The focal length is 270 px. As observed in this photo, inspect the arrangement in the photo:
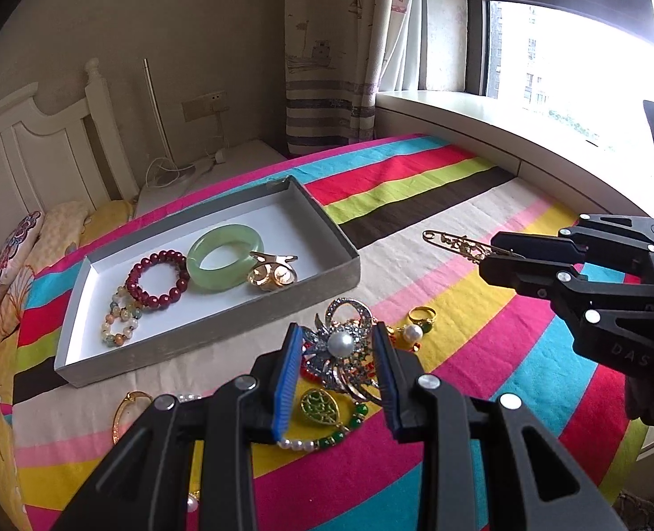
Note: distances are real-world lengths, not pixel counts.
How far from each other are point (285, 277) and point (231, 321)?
59mm

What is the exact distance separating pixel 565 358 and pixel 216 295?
0.987 ft

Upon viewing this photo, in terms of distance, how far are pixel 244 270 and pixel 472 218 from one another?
25.1cm

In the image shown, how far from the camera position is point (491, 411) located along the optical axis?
0.061m

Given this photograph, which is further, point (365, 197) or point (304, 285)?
point (365, 197)

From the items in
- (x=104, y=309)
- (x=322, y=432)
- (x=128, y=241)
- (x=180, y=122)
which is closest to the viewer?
(x=322, y=432)

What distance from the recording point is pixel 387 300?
0.694 feet

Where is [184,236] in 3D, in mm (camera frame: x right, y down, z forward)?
(-170, -35, 295)

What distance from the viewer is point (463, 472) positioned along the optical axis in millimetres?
41

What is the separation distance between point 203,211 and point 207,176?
0.577 m

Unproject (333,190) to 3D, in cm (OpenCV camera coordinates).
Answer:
(0.7, -9.6, 34.5)

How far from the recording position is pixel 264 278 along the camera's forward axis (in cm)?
21.8

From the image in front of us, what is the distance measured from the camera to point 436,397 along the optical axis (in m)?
0.068

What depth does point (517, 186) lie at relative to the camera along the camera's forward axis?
340 mm

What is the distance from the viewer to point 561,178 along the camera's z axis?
293 mm

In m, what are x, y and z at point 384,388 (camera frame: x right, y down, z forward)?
(0.019, 0.042, 0.086)

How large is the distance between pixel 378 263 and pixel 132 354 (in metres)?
0.220

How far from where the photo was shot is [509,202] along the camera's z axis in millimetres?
306

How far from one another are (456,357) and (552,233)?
0.762 feet

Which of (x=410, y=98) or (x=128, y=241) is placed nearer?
(x=128, y=241)

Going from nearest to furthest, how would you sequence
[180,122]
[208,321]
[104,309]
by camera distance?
[208,321], [104,309], [180,122]

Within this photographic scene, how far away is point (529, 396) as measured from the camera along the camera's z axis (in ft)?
0.445

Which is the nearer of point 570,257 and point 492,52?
point 570,257
